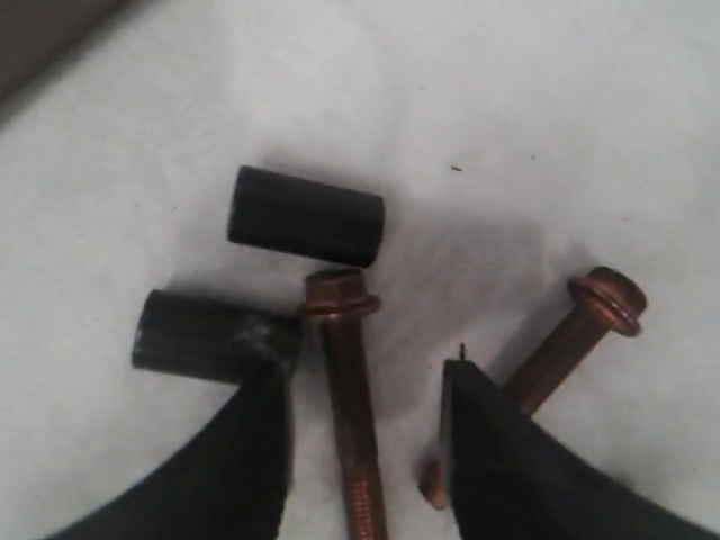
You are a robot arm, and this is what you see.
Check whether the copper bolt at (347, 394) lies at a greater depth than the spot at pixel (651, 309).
no
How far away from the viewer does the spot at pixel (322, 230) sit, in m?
0.115 m
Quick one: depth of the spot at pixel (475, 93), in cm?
13.7 cm
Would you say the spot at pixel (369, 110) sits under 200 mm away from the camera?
yes
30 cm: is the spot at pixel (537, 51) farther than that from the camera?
no
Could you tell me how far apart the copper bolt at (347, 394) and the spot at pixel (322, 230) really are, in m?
0.038 m
